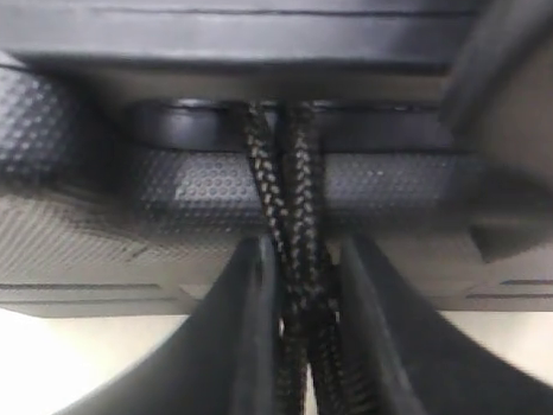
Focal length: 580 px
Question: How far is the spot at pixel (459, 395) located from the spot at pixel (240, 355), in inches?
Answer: 1.1 in

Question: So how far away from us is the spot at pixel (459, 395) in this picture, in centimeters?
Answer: 6.2 cm

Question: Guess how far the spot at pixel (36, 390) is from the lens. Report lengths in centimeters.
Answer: 27.5 cm

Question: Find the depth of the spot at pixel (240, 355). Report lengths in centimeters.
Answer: 7.5 cm

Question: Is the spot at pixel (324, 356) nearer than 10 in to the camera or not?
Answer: yep

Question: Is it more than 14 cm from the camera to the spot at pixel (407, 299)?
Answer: nope

